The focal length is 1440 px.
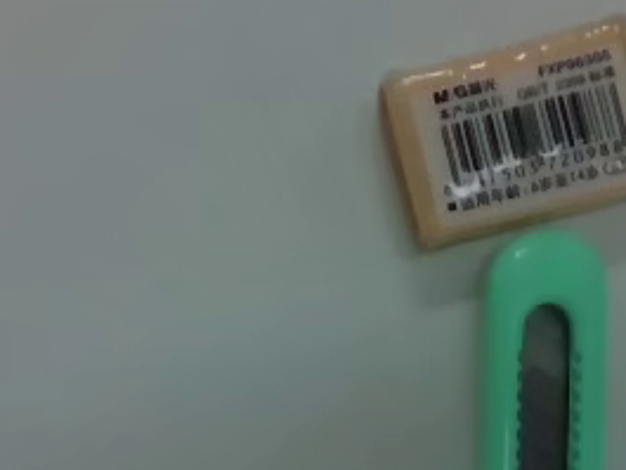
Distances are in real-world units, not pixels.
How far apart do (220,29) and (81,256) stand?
37 millimetres

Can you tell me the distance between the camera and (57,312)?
0.644 ft

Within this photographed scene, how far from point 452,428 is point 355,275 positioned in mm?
25

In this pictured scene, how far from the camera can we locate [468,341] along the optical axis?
0.198m

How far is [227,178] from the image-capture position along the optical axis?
0.199 m

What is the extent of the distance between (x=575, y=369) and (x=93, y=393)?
0.214 feet

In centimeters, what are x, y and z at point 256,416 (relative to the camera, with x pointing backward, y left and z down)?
(-19.6, 0.8, 2.5)

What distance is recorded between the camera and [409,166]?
0.195 m

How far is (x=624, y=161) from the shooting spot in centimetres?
19.1

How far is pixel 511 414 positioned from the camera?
0.642ft

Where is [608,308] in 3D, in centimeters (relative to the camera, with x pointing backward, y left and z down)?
(-19.9, -4.0, 1.0)

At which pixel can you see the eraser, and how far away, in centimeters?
[530, 131], 19.1 centimeters

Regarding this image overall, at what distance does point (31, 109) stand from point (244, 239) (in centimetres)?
3.5

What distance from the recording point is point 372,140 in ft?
0.656

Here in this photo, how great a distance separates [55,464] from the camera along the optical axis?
7.64 inches
